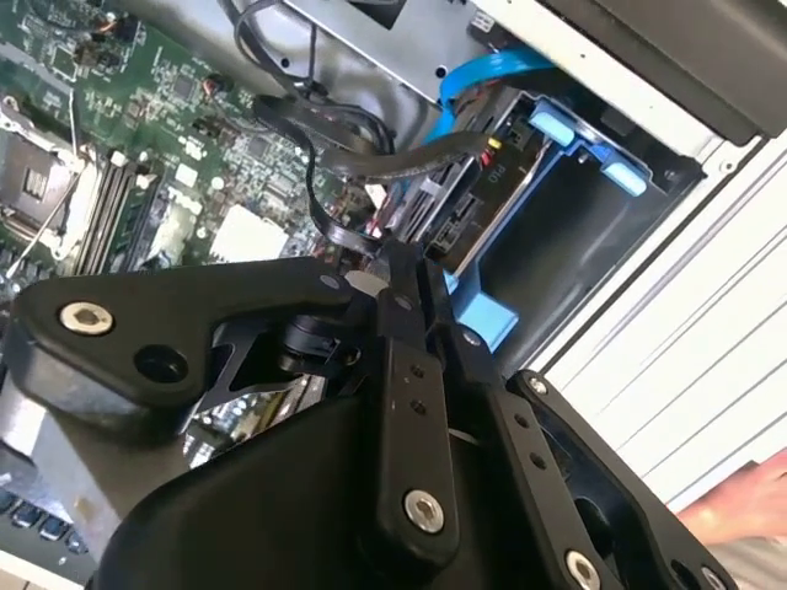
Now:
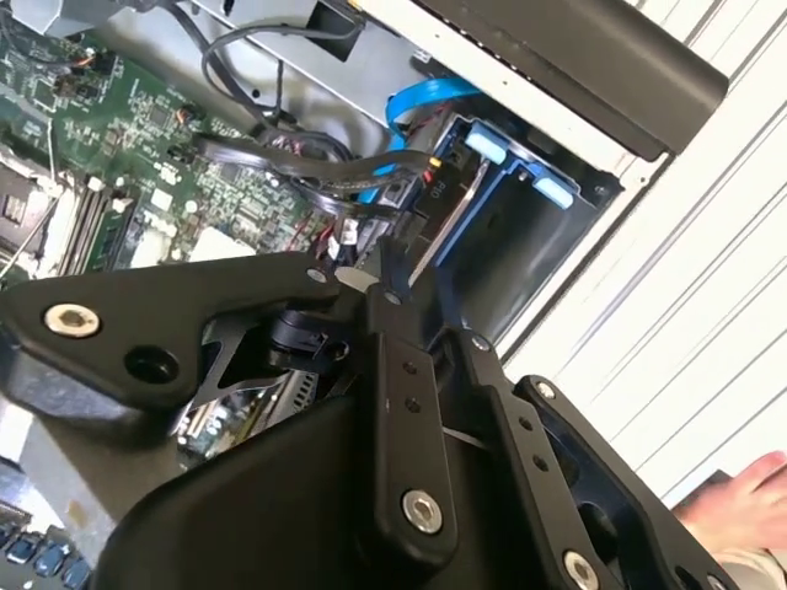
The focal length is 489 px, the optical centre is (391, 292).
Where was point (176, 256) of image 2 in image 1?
[201, 234]
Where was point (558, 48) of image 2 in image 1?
[647, 16]
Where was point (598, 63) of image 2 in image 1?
[691, 33]
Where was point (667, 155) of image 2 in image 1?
[759, 139]
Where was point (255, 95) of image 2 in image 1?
[284, 64]
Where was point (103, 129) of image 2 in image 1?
[126, 100]
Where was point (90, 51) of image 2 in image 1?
[111, 15]
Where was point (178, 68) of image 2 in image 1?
[204, 34]
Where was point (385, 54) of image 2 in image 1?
[435, 21]
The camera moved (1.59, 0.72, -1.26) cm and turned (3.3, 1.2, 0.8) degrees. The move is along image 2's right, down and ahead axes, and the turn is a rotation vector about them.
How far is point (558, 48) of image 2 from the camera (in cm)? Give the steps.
In image 1: (647, 16)
Lens distortion: small
Corrected for the turn = (647, 16) rotated by (-3.3, -1.2, -0.8) degrees = (623, 51)
Disparity in x = 623 - 558 = 65 px
Pixels from centre = 623 - 391 = 232 px
Depth = (focal length * move right - pixels from centre * move ahead) / disparity = (489 * 1.59 - 232 * (-1.26)) / 65 = (777.51 - (-292.32)) / 65 = 1069.83 / 65 = 16.5 cm
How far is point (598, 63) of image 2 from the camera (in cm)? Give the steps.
In image 1: (691, 33)
Lens distortion: small
Corrected for the turn = (691, 33) rotated by (-3.3, -1.2, -0.8) degrees = (666, 67)
Disparity in x = 666 - 598 = 68 px
Pixels from centre = 666 - 391 = 275 px
Depth = (focal length * move right - pixels from centre * move ahead) / disparity = (489 * 1.59 - 275 * (-1.26)) / 68 = (777.51 - (-346.5)) / 68 = 1124.01 / 68 = 16.5 cm
